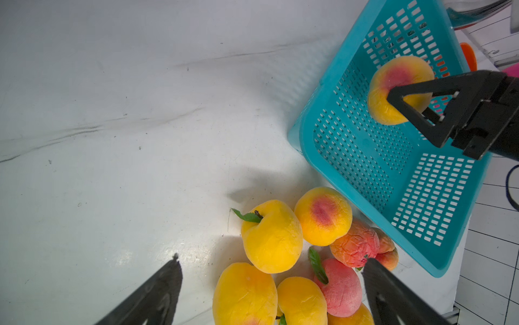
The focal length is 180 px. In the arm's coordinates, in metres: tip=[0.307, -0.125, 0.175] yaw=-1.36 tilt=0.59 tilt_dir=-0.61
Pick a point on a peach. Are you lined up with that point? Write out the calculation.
Peach: pixel (323, 209)
Where the gripper would land: (212, 195)
Error right in the image ≈ 0.124 m
Error up in the image ≈ -0.015 m
Image right, in the arm's axes = (cos(yaw), sin(yaw)) = (cos(-1.36), sin(-1.36)) = (0.209, -0.978)
Image up, in the arm's axes = (-sin(yaw), cos(yaw)) = (0.978, 0.209)
Move = error right · image right + error up · image up = 0.124 · (0.209, -0.978) + (-0.015) · (0.978, 0.209) = (0.011, -0.124) m
Goal = tip + move = (0.307, -0.125) + (0.011, -0.124) = (0.318, -0.249) m
Length of the move = √(0.011² + (-0.124)²) = 0.124 m
Lined up (within 0.02 m)? 0.124 ≥ 0.02, so no
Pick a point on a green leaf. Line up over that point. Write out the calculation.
Green leaf: pixel (314, 257)
Where the gripper would land: (212, 195)
Error right in the image ≈ 0.156 m
Error up in the image ≈ -0.112 m
Image right, in the arm's axes = (cos(yaw), sin(yaw)) = (cos(-1.36), sin(-1.36)) = (0.209, -0.978)
Image up, in the arm's axes = (-sin(yaw), cos(yaw)) = (0.978, 0.209)
Move = error right · image right + error up · image up = 0.156 · (0.209, -0.978) + (-0.112) · (0.978, 0.209) = (-0.077, -0.176) m
Goal = tip + move = (0.307, -0.125) + (-0.077, -0.176) = (0.230, -0.301) m
Length of the move = √((-0.077)² + (-0.176)²) = 0.192 m
Lined up to begin with (within 0.02 m)? 0.192 ≥ 0.02, so no
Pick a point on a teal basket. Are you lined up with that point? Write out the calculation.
Teal basket: pixel (413, 184)
Where the gripper would land: (212, 195)
Error right in the image ≈ 0.389 m
Error up in the image ≈ -0.015 m (measured in the arm's xy plane; from this camera angle, the point appears above the landing spot)
Image right, in the arm's axes = (cos(yaw), sin(yaw)) = (cos(-1.36), sin(-1.36)) = (0.209, -0.978)
Image up, in the arm's axes = (-sin(yaw), cos(yaw)) = (0.978, 0.209)
Move = error right · image right + error up · image up = 0.389 · (0.209, -0.978) + (-0.015) · (0.978, 0.209) = (0.067, -0.384) m
Goal = tip + move = (0.307, -0.125) + (0.067, -0.384) = (0.374, -0.509) m
Length of the move = √(0.067² + (-0.384)²) = 0.390 m
Lined up (within 0.02 m)? 0.390 ≥ 0.02, so no
